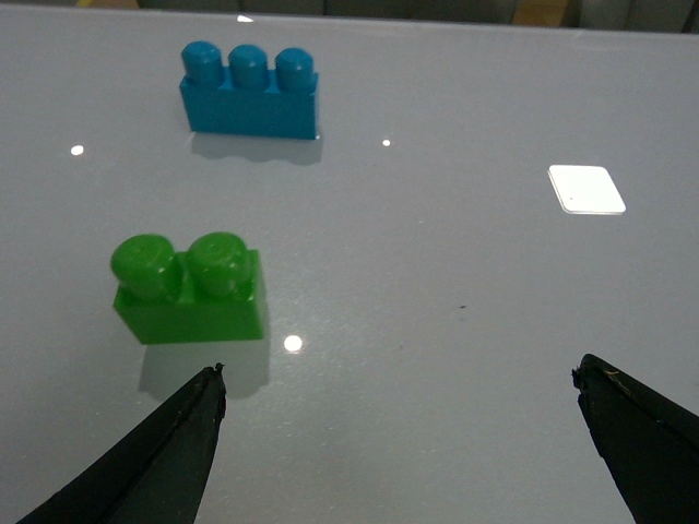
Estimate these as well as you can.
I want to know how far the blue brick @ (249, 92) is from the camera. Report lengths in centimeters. 30.6
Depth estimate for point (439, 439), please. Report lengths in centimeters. 20.8
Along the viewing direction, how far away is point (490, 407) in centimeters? 21.9
